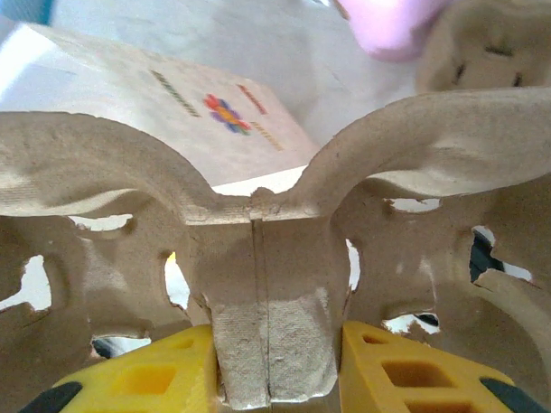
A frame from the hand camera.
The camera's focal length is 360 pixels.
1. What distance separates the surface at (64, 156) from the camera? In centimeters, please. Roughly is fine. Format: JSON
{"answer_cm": 7}
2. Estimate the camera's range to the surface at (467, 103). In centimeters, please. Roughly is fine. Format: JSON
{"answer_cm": 7}
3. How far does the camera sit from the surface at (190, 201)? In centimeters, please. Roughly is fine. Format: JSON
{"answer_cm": 7}
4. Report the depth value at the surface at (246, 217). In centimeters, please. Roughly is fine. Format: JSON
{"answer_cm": 8}
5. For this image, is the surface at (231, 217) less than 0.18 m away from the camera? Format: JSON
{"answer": true}
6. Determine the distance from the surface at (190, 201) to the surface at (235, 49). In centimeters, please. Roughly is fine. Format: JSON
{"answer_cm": 43}
